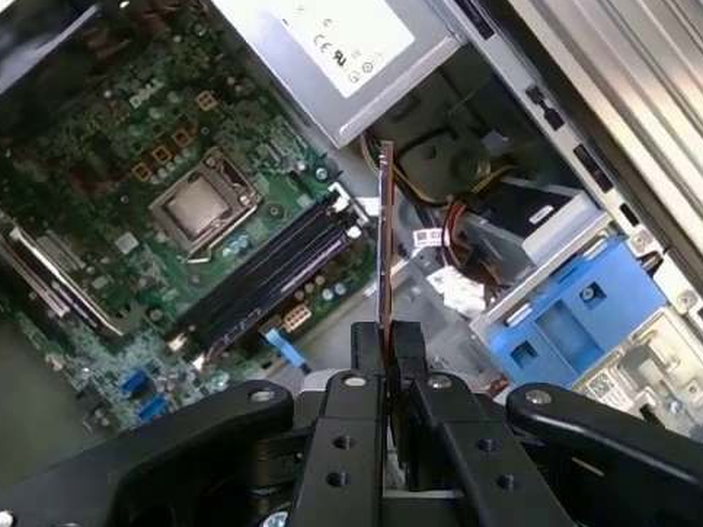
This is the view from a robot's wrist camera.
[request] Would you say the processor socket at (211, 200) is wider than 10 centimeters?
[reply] No.
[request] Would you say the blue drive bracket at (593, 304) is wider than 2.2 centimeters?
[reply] Yes.
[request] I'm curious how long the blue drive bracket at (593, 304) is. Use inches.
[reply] Somewhere around 3 inches.
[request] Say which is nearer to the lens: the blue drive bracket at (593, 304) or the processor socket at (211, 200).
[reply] That's the blue drive bracket.
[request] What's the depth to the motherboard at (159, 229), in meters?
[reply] Its depth is about 0.41 meters.
